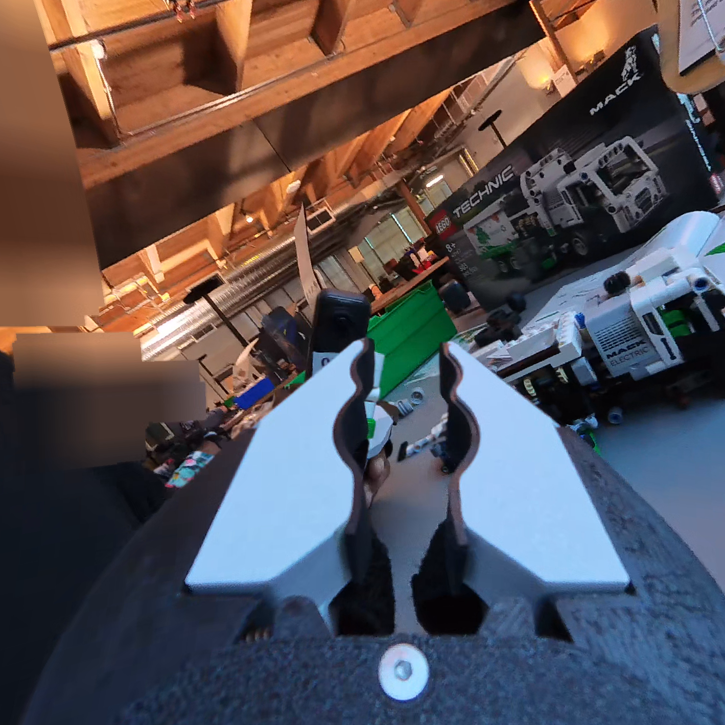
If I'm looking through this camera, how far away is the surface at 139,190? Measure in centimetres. 408.1 centimetres
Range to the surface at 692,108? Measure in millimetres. 420 millimetres
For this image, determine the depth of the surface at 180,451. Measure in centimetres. 111.6 centimetres
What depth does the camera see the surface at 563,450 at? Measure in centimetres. 8.2 centimetres
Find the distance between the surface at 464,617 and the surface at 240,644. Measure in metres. 0.152 metres
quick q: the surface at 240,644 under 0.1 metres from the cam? yes
